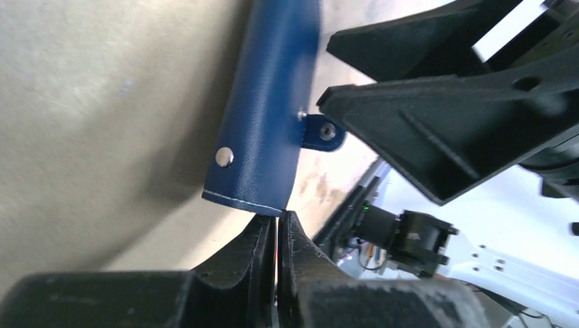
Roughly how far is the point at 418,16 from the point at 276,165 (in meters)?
0.135

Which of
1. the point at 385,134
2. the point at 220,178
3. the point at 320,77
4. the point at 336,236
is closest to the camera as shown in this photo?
the point at 220,178

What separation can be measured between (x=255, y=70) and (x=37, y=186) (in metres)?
0.079

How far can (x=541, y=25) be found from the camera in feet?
0.526

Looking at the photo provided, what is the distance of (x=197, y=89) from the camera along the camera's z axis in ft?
0.402

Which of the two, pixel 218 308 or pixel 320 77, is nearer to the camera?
pixel 218 308

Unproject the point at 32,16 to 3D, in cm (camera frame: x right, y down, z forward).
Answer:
(-6.3, -3.6, 7.0)

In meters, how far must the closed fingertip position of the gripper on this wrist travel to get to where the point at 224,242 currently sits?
0.057

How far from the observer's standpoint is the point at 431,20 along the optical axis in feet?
0.562

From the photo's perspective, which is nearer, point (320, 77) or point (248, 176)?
point (248, 176)

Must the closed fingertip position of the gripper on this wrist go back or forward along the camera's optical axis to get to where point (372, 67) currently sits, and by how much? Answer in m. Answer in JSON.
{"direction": "forward", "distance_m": 0.043}

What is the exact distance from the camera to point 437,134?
14.1cm

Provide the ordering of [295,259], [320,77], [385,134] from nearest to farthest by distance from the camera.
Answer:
1. [295,259]
2. [385,134]
3. [320,77]

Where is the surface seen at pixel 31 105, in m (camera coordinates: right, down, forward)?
(-0.069, -0.016, 0.076)

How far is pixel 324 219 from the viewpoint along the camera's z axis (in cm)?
37.7

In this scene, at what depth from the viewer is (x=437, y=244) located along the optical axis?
0.431 metres

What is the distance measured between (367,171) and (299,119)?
1.261 feet

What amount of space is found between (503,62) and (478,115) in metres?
0.066

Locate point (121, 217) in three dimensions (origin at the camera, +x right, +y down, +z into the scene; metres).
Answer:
(-0.067, 0.020, 0.113)

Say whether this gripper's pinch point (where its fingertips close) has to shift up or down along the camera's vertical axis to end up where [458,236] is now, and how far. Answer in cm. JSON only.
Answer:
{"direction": "down", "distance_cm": 8.2}

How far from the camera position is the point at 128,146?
105 millimetres

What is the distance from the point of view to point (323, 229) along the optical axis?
0.392m

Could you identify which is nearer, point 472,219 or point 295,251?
point 295,251

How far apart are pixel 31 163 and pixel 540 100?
180mm

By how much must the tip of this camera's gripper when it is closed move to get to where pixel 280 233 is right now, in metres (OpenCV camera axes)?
(0.003, 0.001, -0.037)

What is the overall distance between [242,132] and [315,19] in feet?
0.264

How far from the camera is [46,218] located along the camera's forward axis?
0.294ft
